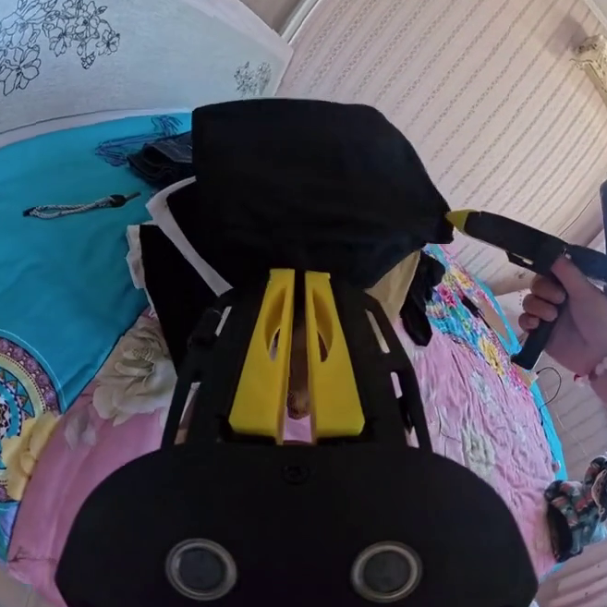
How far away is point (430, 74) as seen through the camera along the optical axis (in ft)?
3.46

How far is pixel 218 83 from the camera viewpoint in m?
0.76

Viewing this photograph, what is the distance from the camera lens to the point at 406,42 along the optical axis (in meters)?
0.95

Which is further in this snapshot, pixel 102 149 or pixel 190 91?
pixel 190 91

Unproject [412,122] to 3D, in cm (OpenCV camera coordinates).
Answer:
(69.7, -111.5, 129.0)

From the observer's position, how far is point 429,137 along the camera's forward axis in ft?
4.34

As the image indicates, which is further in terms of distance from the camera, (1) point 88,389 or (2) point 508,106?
(2) point 508,106

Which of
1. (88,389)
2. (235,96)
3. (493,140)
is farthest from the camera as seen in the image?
(493,140)

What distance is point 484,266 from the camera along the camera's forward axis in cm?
178.0

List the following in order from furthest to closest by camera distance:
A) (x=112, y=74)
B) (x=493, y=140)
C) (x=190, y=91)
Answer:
(x=493, y=140)
(x=190, y=91)
(x=112, y=74)

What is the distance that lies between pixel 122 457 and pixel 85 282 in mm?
242

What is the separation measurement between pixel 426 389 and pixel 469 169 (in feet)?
5.17

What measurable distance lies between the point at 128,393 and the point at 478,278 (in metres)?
2.22

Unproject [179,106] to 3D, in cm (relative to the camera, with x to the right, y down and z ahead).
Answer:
(-43.9, -66.6, 67.2)

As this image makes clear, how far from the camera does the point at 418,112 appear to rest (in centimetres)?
124.0

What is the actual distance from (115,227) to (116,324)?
19.2 cm

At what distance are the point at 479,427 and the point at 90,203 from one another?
1075mm

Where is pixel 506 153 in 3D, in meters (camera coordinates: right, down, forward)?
(1.375, -0.945, 1.222)

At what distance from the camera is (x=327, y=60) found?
113.5 centimetres

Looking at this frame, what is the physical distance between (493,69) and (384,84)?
738 millimetres

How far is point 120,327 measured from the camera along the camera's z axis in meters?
0.30

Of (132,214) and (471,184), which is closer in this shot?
(132,214)

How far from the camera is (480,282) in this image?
176.7 cm
